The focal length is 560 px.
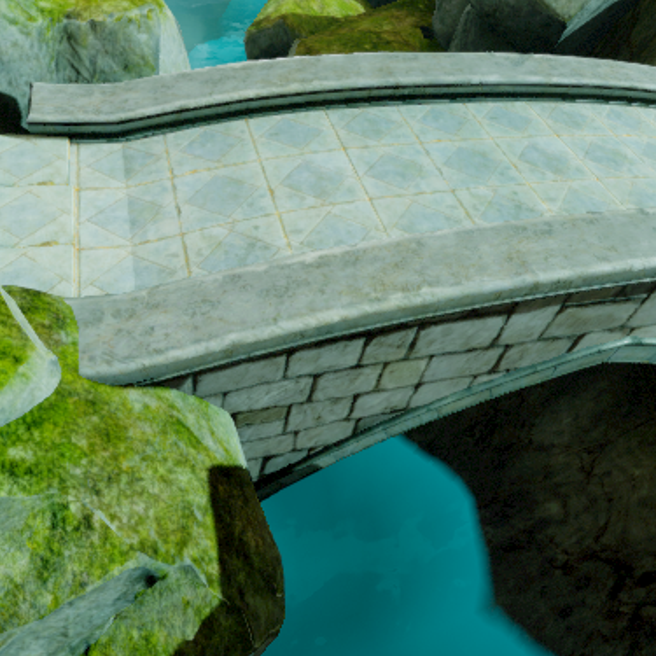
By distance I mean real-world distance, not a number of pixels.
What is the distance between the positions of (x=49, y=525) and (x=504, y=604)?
1009cm

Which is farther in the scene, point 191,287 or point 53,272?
point 53,272

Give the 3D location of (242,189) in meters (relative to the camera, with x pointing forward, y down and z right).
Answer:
(5.43, -1.38, -0.85)

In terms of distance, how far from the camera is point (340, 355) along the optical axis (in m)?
4.82

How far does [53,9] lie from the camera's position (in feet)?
20.8

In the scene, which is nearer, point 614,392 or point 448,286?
point 448,286

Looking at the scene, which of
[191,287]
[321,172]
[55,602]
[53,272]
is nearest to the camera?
[55,602]

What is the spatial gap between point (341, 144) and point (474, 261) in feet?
7.48

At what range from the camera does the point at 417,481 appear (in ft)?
43.4

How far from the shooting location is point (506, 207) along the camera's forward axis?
5581mm

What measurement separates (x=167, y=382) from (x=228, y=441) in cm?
77

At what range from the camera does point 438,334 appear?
16.4 feet

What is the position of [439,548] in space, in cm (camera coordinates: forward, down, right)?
(1264, 479, 245)

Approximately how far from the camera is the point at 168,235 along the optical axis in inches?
201

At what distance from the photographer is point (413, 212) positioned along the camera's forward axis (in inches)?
211

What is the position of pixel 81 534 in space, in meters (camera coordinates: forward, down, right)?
(3.40, 1.21, -1.46)

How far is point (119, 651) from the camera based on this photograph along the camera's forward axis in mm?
3846

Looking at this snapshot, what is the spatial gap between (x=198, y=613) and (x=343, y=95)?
5203mm

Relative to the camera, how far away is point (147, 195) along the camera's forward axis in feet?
17.9

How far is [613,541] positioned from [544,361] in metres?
6.05

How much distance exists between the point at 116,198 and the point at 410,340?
3151 millimetres

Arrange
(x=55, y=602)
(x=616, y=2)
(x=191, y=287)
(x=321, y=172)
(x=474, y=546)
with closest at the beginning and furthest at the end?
(x=55, y=602) → (x=191, y=287) → (x=321, y=172) → (x=616, y=2) → (x=474, y=546)

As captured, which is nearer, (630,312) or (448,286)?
(448,286)
